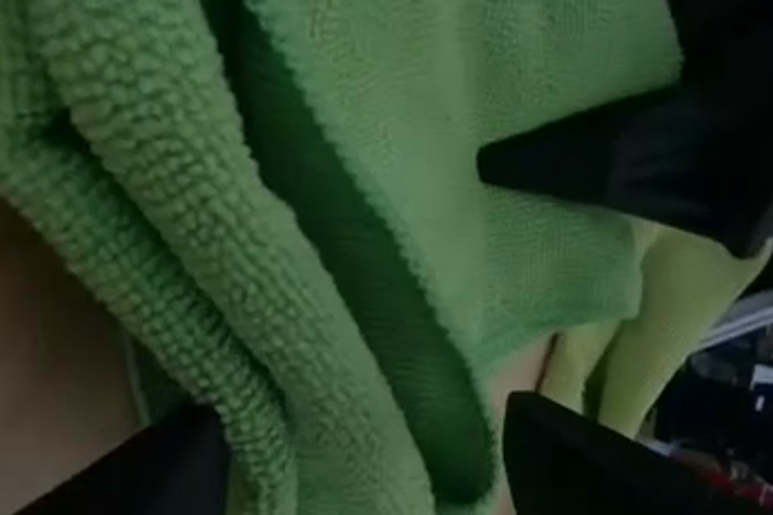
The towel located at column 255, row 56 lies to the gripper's left.
